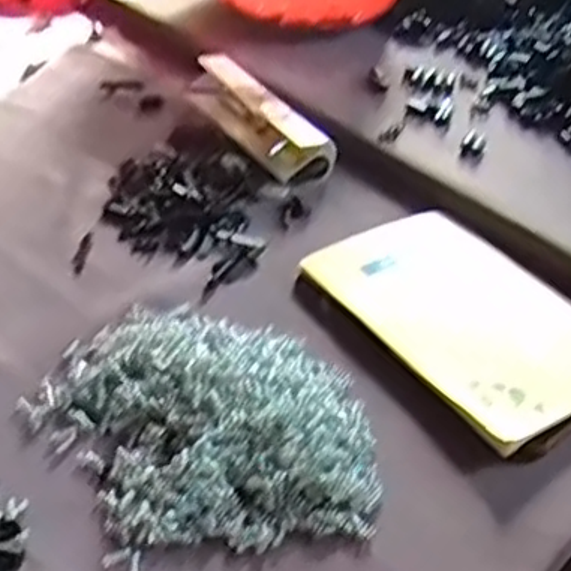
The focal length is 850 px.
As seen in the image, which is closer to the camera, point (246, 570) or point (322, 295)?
point (246, 570)

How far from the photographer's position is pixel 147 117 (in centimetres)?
76.5

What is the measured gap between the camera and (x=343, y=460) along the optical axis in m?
0.462

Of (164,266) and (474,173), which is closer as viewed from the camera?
(164,266)

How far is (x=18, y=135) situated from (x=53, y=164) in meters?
0.049

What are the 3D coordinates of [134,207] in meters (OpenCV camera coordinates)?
(-0.106, -0.054, 0.660)

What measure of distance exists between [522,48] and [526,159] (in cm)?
17.7

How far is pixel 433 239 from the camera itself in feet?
2.079

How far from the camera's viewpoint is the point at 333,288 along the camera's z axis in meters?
0.583

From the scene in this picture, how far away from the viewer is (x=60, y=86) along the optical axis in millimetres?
804

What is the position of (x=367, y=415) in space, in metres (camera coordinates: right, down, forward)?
(0.048, 0.076, 0.496)

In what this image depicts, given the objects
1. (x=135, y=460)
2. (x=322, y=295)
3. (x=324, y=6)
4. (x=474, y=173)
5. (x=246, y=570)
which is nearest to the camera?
(x=246, y=570)

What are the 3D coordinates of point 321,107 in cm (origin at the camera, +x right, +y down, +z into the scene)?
(3.3, -14.9, 75.9)

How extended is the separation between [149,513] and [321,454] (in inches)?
3.69

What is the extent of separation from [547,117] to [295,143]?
0.760 ft

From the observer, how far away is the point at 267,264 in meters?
0.616

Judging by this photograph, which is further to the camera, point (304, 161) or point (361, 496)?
point (304, 161)

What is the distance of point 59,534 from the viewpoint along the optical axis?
0.437 metres

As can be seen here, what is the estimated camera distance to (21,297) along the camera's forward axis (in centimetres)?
58.9

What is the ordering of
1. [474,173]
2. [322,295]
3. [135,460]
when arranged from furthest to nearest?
[474,173]
[322,295]
[135,460]

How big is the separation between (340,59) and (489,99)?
149mm

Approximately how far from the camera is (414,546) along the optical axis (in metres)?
0.431

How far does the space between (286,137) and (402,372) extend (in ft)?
0.816
